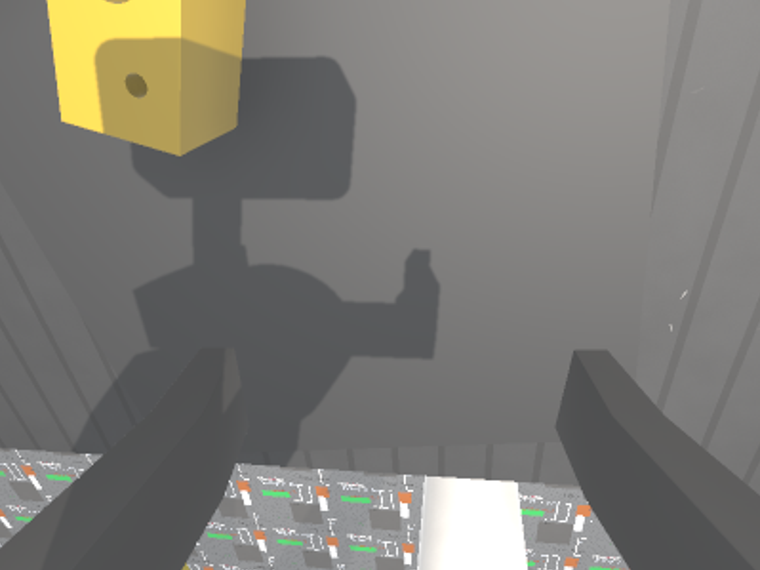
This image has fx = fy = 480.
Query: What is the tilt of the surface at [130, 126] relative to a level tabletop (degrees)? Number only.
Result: 0
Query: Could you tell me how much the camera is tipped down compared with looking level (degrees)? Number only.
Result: 60
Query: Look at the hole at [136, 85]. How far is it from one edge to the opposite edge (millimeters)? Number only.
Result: 8
